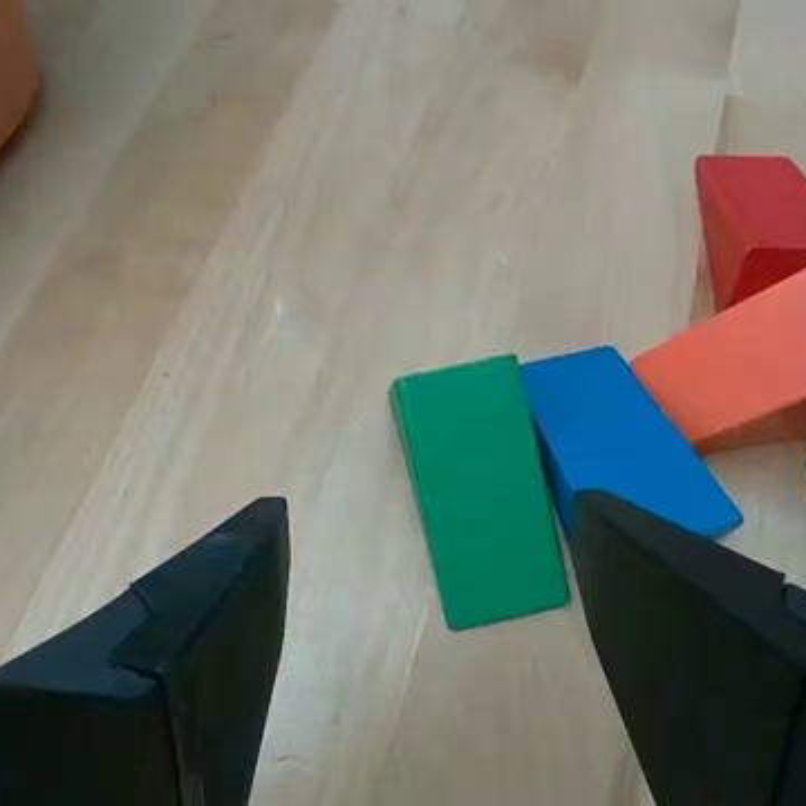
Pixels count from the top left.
Which direction, left or right, in the image should the green bar be carried to place it onto the red block at (775, 227)? Answer: Right
After rotating the picture half a turn, is the green bar on the left or right of the red block at (775, 227)? Answer: Right
